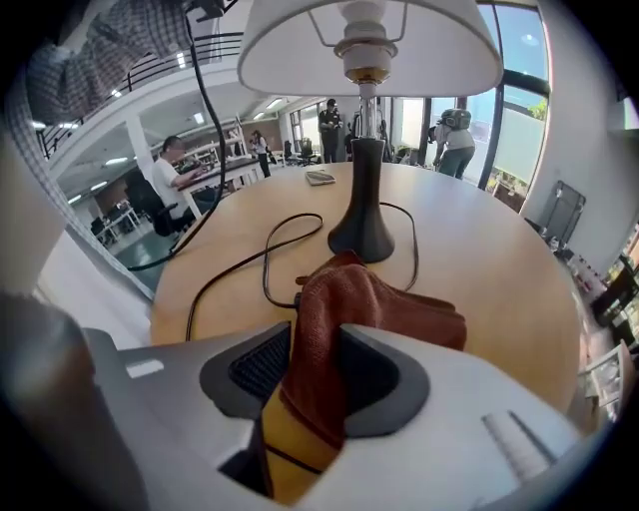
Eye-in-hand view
**Question:** need distance the point at (390, 128) to the rust-brown terry cloth at (384, 300)
**Answer:** ~448.4 centimeters.

**Question:** need distance the black-stemmed lamp at (360, 200) to the point at (186, 200)
**Answer:** ~157.6 centimeters.

**Question:** need distance the point at (367, 128) to the point at (263, 303)
**Answer:** ~422.8 centimeters.

**Question:** need distance the point at (242, 255) to the point at (228, 211)
**Answer:** ~22.8 centimeters.

**Question:** how far away is the black-stemmed lamp at (360, 200) from the camera in this shot
**Answer:** ~16.0 centimeters.

